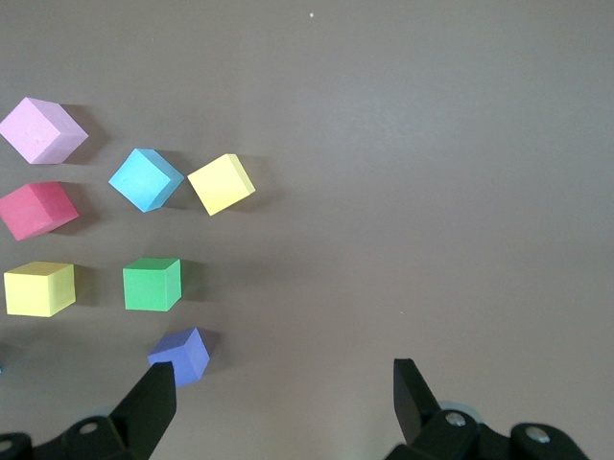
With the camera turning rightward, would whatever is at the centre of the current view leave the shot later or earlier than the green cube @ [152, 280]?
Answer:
later
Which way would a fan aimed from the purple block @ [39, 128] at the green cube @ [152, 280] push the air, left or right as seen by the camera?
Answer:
right
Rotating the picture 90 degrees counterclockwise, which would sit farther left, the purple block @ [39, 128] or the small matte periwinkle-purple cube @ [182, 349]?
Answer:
the purple block
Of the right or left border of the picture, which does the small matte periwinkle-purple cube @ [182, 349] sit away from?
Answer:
right
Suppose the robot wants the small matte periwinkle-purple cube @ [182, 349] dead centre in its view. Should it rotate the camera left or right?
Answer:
left
